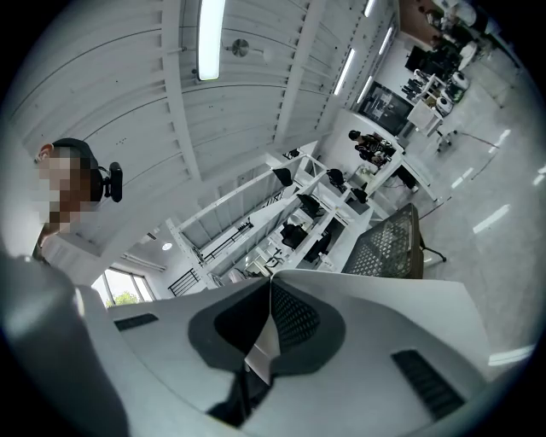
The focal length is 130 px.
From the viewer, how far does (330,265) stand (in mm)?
1041

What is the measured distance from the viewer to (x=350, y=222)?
5.852ft

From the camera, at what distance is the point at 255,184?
1.301 metres

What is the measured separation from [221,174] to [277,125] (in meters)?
1.253

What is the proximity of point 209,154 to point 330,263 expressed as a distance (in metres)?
1.921

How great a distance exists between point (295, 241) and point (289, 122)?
6.735 ft

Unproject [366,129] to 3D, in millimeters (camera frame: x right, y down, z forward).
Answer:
(2234, -2091, 2372)

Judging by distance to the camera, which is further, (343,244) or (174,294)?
(174,294)

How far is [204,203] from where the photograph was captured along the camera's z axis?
2205mm

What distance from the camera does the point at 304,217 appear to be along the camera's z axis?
3.605 m

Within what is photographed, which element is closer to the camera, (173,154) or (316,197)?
(173,154)

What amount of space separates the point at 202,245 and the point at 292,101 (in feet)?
7.842

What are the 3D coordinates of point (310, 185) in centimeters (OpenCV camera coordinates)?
(41.5, -33.9, 139.8)

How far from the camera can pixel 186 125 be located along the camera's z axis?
0.961m

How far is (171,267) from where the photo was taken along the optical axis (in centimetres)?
419.0

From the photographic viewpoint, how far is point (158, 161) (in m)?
1.072

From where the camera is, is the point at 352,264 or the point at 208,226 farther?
the point at 208,226

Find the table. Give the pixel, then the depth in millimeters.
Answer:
[388, 243], 634 millimeters
